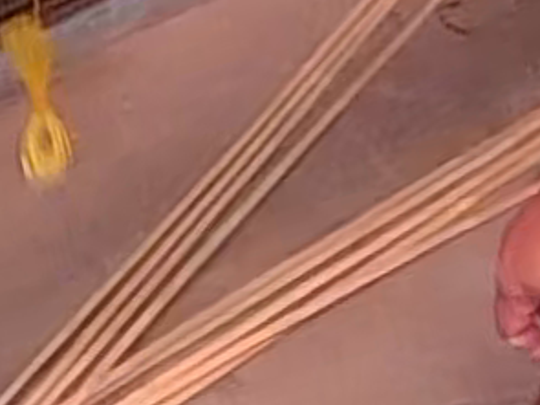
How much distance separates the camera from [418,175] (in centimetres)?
146.8

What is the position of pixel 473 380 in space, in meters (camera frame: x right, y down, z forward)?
(0.206, 0.184, 1.312)

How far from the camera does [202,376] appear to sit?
4.063 ft

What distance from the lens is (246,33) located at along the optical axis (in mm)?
1585

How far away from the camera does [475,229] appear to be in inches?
56.14

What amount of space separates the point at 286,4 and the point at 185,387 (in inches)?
23.67

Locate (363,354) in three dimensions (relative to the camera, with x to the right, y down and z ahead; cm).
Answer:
(9.5, 15.8, 130.3)

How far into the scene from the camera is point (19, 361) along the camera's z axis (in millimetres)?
1231

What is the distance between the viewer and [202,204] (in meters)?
1.39

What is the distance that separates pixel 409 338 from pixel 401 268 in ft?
0.28

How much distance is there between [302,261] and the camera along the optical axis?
1.35 meters

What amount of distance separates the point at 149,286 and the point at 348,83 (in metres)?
0.39

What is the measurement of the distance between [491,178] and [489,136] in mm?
65

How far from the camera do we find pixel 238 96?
1.50 meters

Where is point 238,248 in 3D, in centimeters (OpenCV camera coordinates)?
(-3.4, 5.0, 134.7)

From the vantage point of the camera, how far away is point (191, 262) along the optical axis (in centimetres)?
132.3

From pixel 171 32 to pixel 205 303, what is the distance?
433mm
